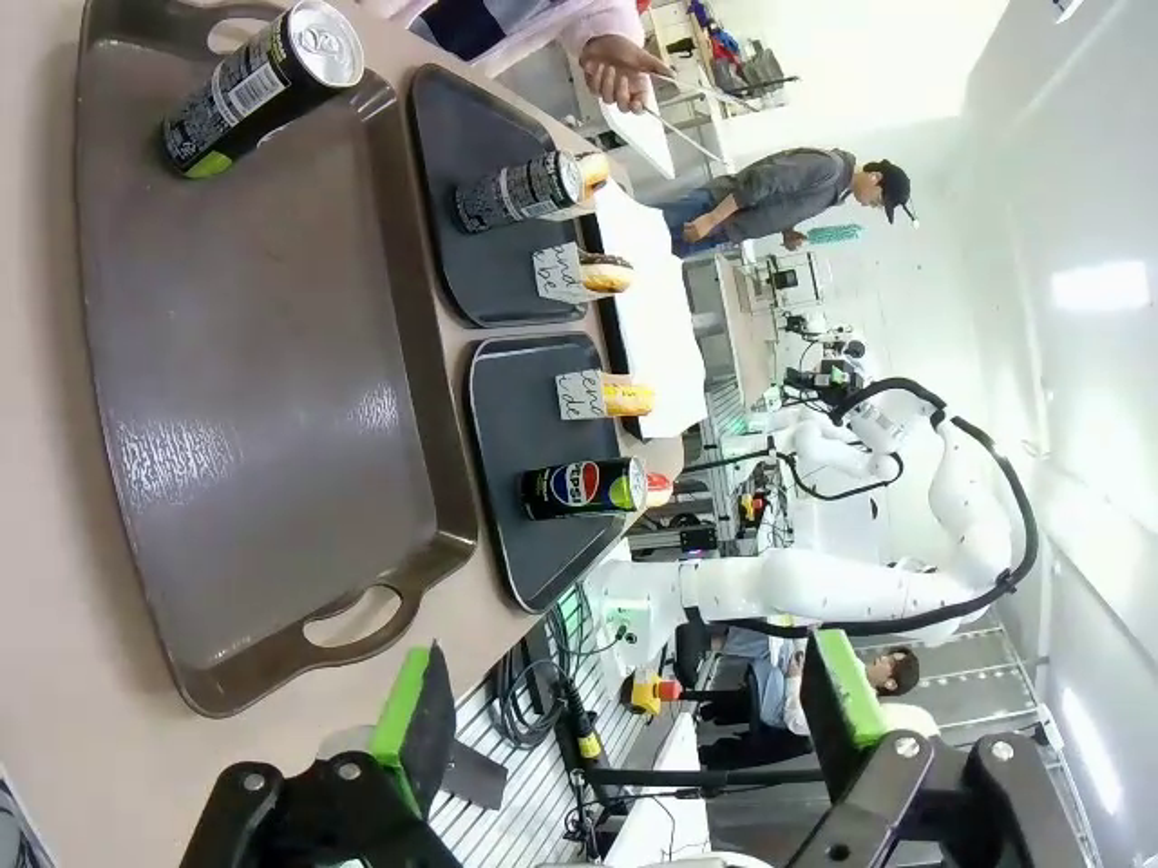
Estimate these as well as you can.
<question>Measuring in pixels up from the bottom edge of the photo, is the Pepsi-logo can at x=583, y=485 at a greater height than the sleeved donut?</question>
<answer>No</answer>
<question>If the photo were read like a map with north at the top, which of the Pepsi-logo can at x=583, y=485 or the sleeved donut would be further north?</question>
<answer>The sleeved donut</answer>
